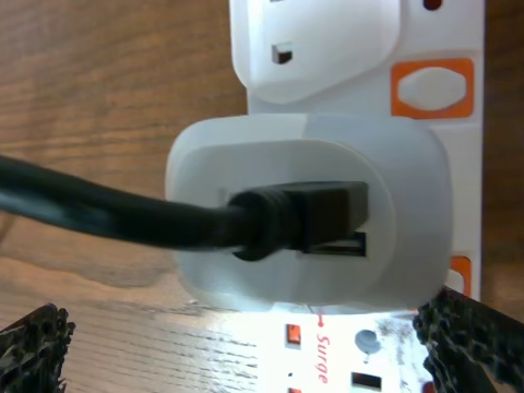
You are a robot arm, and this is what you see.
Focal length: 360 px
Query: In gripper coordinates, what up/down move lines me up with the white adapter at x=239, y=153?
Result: Up: 0.046 m.
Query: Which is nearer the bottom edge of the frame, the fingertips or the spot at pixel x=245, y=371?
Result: The spot at pixel x=245, y=371.
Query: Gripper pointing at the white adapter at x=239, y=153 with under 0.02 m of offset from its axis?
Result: No.
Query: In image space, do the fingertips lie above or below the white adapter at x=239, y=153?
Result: Below.
